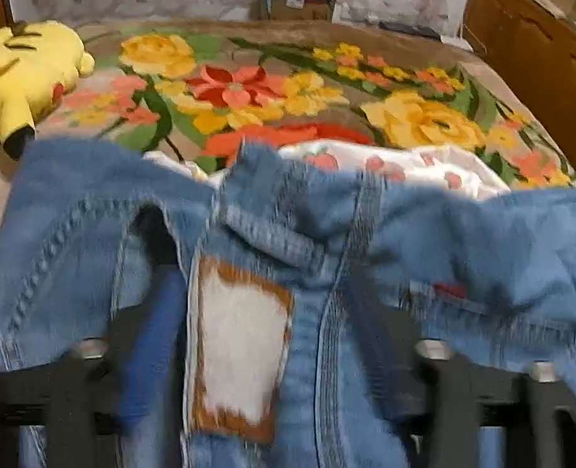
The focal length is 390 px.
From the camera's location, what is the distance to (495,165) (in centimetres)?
76.6

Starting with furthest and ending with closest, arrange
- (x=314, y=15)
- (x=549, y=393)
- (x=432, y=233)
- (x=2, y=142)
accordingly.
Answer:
(x=314, y=15)
(x=2, y=142)
(x=432, y=233)
(x=549, y=393)

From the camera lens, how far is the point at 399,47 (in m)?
1.11

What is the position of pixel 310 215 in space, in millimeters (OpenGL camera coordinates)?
(10, 8, -174)

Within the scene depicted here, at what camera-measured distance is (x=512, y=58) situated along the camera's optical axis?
144.7 centimetres

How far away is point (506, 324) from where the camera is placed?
184 millimetres

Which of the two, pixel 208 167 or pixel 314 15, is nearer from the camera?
pixel 208 167

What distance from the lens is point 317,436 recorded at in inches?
5.63

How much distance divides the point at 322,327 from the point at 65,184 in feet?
0.44

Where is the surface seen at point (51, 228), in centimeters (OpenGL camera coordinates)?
(-10.4, -0.1, -15.0)

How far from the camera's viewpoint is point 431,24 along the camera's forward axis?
1.72m

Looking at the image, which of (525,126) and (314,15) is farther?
(314,15)

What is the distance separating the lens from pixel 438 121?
0.85 meters

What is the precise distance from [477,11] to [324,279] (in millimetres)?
2072

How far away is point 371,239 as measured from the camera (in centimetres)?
17.8

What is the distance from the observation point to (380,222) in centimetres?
17.7

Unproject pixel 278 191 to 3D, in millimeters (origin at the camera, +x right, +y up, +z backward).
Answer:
(-4, 19, -172)

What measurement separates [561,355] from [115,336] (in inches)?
9.04

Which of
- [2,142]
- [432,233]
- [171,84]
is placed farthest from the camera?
[171,84]

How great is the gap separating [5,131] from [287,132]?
515mm

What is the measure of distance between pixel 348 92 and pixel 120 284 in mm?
830

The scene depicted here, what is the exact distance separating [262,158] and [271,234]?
0.112ft

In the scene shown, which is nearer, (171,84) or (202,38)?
(171,84)
